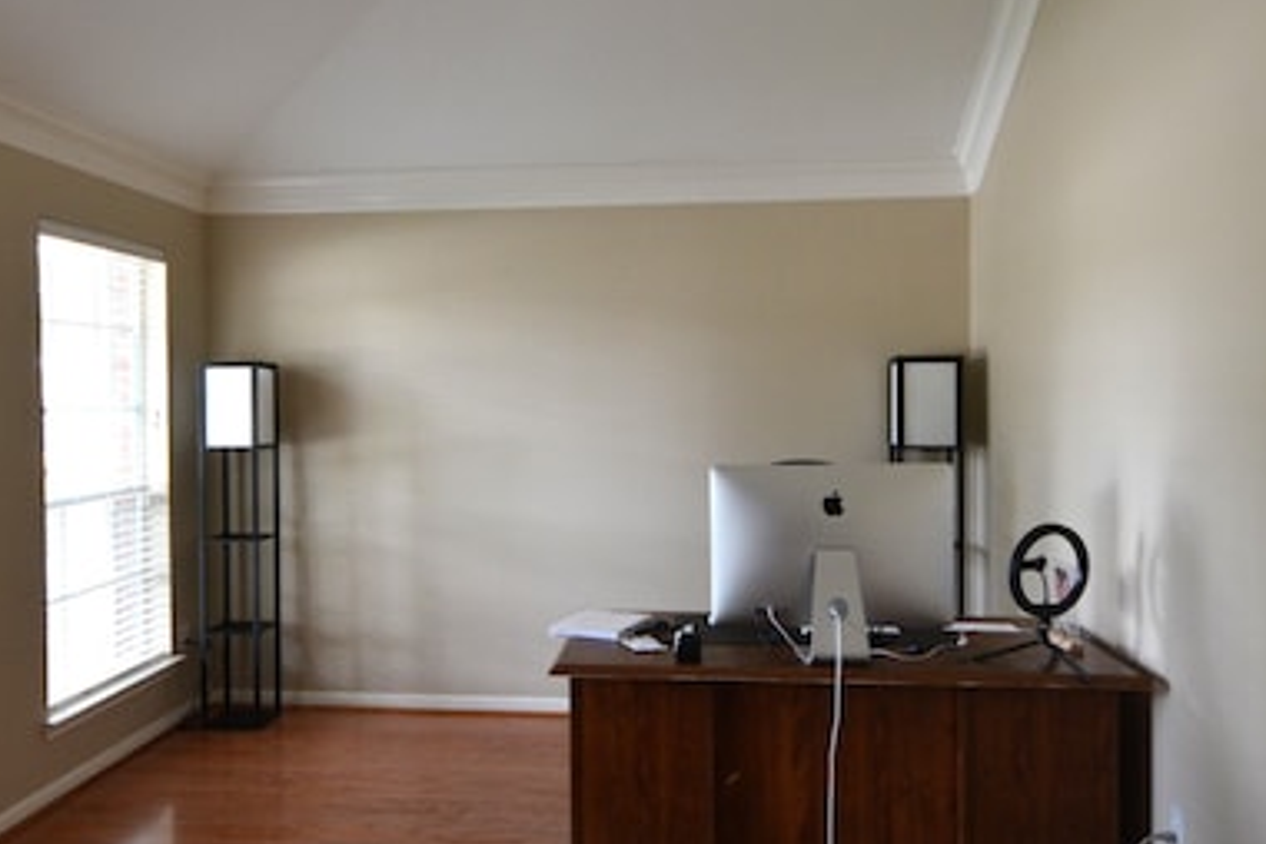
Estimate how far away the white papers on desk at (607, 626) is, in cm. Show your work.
Endpoints: (550, 626), (645, 625)
Physical size ≈ 29.4 cm
Size in the image = √((645 − 550)² + (626 − 625)²) = 95 px
Focal length ≈ 1020 px
Depth = focal length × physical size / size in the image = 1020 × 29.4 / 95 = 315.7 cm
